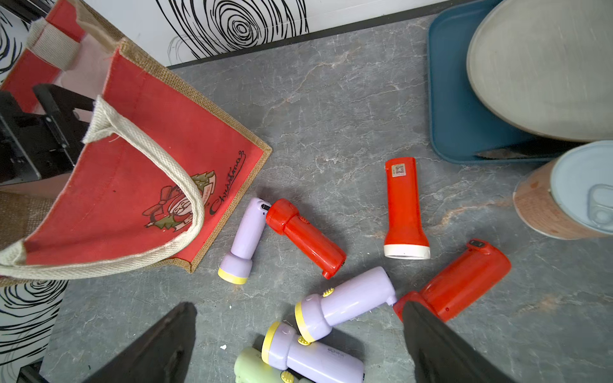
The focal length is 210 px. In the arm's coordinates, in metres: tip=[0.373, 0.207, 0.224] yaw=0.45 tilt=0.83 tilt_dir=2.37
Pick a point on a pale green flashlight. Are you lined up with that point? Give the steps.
Pale green flashlight: at (255, 370)
Where the gripper would land if it went straight down: (353, 282)
Gap right in the image ≈ -0.131 m
Gap up in the image ≈ -0.103 m
Image right, in the arm's axes = (cos(yaw), sin(yaw)) = (cos(0.45), sin(0.45)) = (0.900, 0.435)
Image up, in the arm's axes = (-sin(yaw), cos(yaw)) = (-0.435, 0.900)
Move = gap right * image right + gap up * image up = -0.131 * (0.900, 0.435) + (-0.103) * (-0.435, 0.900) = (-0.073, -0.150) m
Target = tip + move = (0.373, 0.207) + (-0.073, -0.150) = (0.300, 0.057) m
Length of the move = sqrt((-0.073)^2 + (-0.150)^2) = 0.167 m
Lined up (within 0.02 m)? 0.167 >= 0.02, so no
